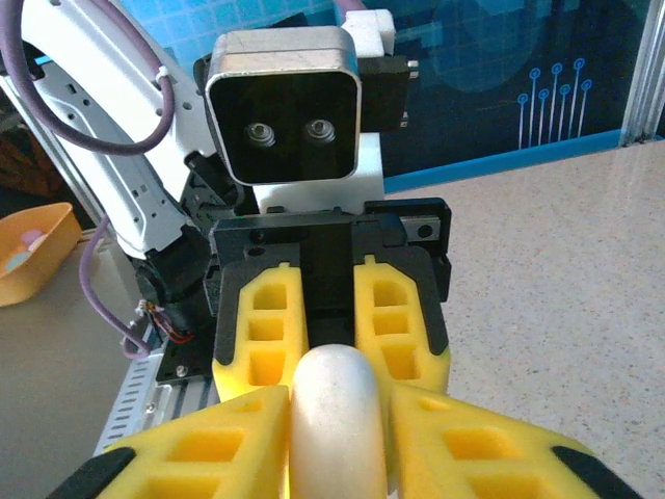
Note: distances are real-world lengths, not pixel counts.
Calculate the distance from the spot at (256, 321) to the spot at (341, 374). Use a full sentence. A straight line from the spot at (256, 321) to the spot at (341, 374) would be 1.6 inches long.
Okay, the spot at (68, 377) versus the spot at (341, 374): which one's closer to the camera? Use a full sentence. For the spot at (68, 377) versus the spot at (341, 374), closer to the camera is the spot at (341, 374).
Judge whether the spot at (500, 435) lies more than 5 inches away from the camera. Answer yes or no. No
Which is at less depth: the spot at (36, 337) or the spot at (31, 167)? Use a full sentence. Checking the spot at (36, 337) against the spot at (31, 167), the one with less depth is the spot at (36, 337).
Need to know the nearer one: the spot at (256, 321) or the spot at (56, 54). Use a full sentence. Between the spot at (256, 321) and the spot at (56, 54), the lens is nearest to the spot at (256, 321).
